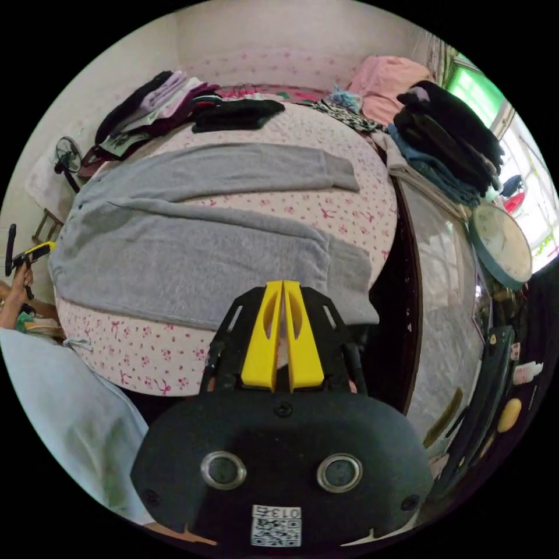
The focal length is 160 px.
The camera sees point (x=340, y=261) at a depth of 10.1 inches.
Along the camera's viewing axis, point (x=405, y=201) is 12.2 inches out.
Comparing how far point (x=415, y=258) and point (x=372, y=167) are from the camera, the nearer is point (x=415, y=258).
